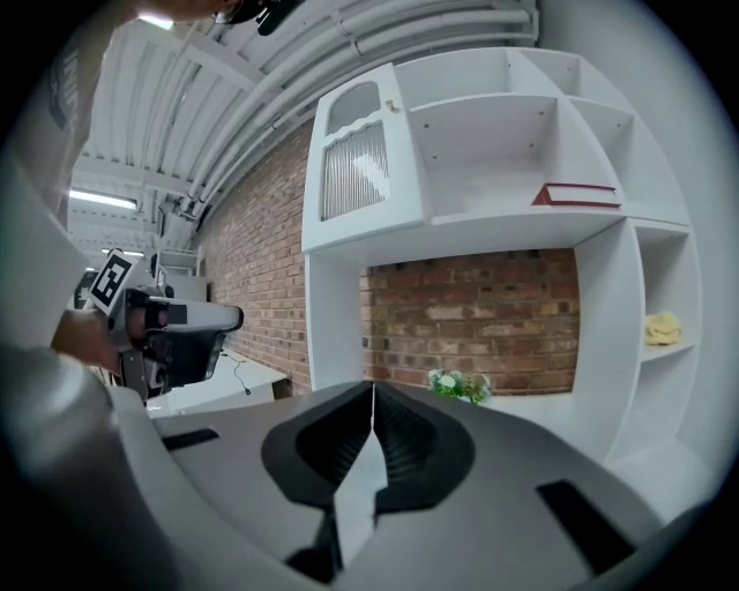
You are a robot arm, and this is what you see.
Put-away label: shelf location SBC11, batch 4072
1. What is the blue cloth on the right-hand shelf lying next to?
The cloth-like item there is yellow, not blue, and it sits alone.
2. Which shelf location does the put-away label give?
SBC11
3. So how far away from us is the spot at (318, 247) in this picture? (in mm) Answer in JSON.
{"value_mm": 385}
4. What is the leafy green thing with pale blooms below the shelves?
A bunch of flowers, possibly artificial
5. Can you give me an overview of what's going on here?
A gripper points toward a white shelving unit standing against a brick wall, with a few items on and below its shelves. On the left, a person is holding another handheld device with a black and white marker on it. White pipes and bright lights run across the ceiling.
